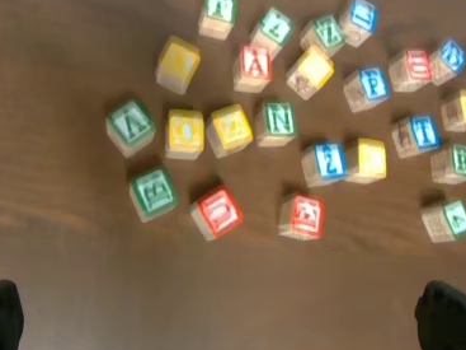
Do I correct left or right to get aligned with the cube near [180, 57]? Answer: left
Question for the scene: gripper goes 39 cm ahead in its facing direction — is the cube near [180, 57] still beyond it? Answer: nope
